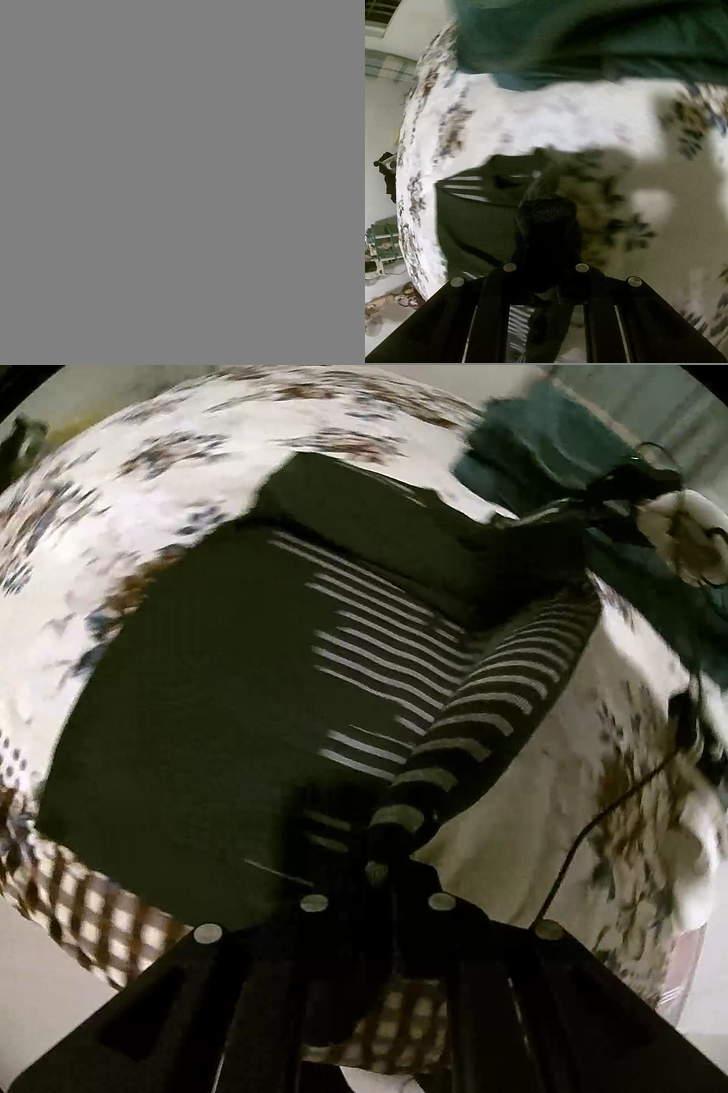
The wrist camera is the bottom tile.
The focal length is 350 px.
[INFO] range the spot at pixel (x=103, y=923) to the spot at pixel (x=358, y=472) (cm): 55.5
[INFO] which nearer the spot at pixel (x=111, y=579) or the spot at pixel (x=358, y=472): spot at pixel (x=111, y=579)
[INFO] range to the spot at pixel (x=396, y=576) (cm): 34.1
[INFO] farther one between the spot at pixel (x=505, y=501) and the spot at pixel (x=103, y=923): spot at pixel (x=505, y=501)
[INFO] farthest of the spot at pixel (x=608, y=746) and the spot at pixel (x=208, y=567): spot at pixel (x=608, y=746)
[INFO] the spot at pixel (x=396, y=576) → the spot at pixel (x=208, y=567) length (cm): 19.5
